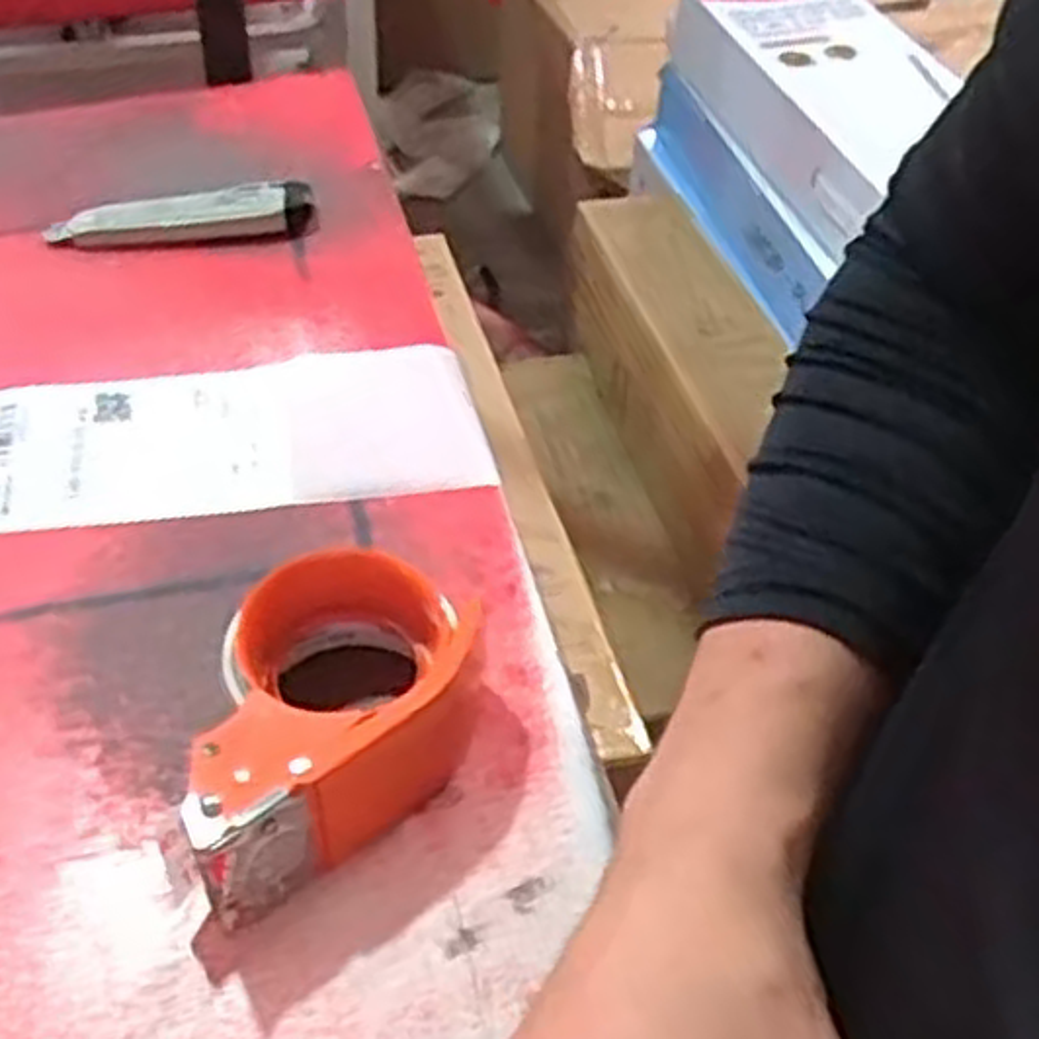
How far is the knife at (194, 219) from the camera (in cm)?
74.6
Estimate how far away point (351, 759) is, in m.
0.45
